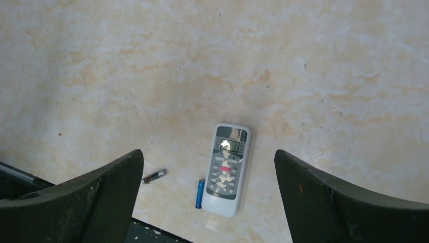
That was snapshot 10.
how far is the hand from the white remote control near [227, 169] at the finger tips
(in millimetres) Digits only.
174

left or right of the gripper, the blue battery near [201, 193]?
left

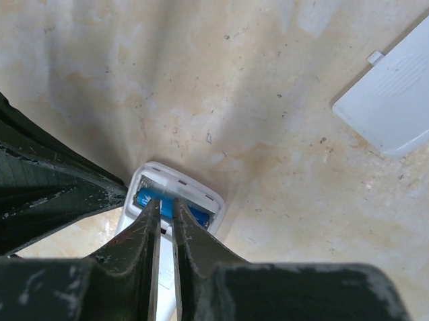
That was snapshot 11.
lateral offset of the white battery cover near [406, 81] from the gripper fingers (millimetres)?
93 to the right

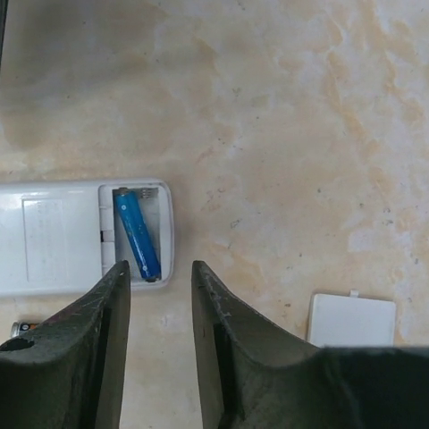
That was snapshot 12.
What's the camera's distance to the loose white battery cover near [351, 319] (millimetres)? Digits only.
211

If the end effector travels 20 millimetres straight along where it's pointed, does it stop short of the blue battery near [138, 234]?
Yes

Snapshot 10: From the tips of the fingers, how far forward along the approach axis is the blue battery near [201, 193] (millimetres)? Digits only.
53

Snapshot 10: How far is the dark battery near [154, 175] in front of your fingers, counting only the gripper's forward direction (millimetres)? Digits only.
83

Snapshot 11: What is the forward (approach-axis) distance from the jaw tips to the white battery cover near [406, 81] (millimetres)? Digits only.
14

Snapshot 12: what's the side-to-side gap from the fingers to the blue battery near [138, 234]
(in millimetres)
12 to the left

